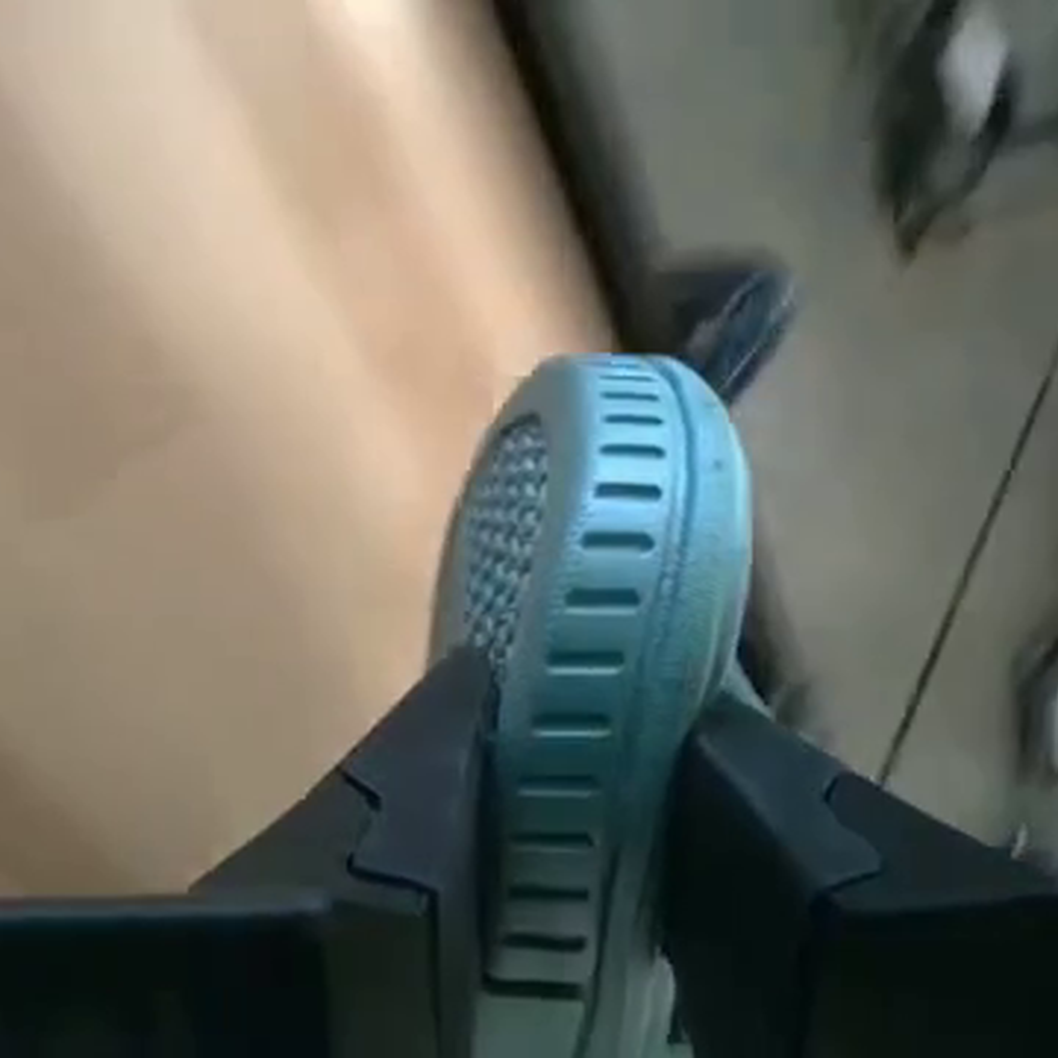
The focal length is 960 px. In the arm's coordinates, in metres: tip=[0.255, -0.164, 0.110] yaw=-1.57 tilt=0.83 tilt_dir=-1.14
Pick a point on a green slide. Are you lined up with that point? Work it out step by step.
Green slide: at (589, 589)
Going straight down, the gripper lands at: (116, 593)
Error right in the image: about -0.018 m, ignoring height (the point only appears right of the landing spot because of the viewpoint)
Error up in the image: about 0.014 m
Image right, in the arm's axes = (cos(yaw), sin(yaw)) = (cos(-1.57), sin(-1.57)) = (0.001, -1.000)
Image up, in the arm's axes = (-sin(yaw), cos(yaw)) = (1.000, 0.001)
Move = error right * image right + error up * image up = -0.018 * (0.001, -1.000) + 0.014 * (1.000, 0.001) = (0.014, 0.018) m
Target = tip + move = (0.255, -0.164) + (0.014, 0.018) = (0.269, -0.146) m
Distance to move = sqrt(0.014^2 + 0.018^2) = 0.023 m
Lined up (within 0.02 m)? 0.023 >= 0.02, so no
